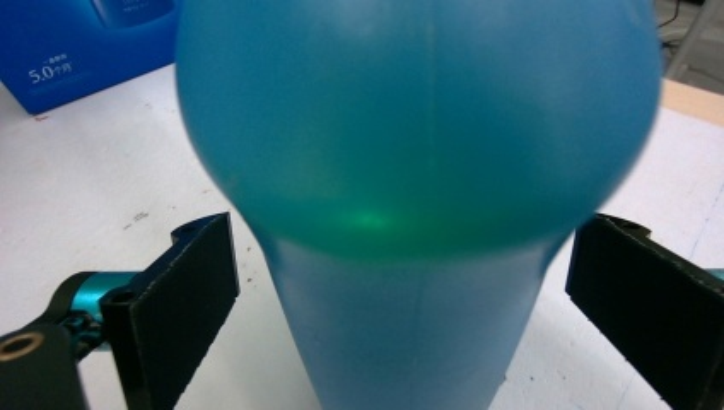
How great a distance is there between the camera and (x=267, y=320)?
19.0cm

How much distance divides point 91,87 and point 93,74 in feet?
0.044

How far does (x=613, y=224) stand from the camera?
0.083m

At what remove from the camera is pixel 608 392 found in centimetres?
15.9

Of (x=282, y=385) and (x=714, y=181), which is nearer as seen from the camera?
(x=282, y=385)

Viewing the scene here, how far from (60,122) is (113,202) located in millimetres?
141

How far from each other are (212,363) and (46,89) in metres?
0.317

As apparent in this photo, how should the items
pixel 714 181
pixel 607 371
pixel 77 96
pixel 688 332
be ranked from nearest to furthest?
pixel 688 332, pixel 607 371, pixel 714 181, pixel 77 96

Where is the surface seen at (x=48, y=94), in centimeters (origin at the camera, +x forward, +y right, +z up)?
(33.3, -28.3, 9.9)

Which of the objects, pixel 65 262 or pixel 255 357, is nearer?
pixel 255 357

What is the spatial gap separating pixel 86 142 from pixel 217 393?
0.253 m

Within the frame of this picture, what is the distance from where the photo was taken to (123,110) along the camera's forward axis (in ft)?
1.102

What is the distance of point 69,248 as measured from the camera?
0.228 metres

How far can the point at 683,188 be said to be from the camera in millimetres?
237

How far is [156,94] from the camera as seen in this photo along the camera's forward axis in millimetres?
352

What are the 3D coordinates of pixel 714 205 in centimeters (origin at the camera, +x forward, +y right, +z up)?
(22.6, 21.7, -0.1)

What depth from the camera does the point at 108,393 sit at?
0.555 ft

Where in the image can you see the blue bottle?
(410, 171)
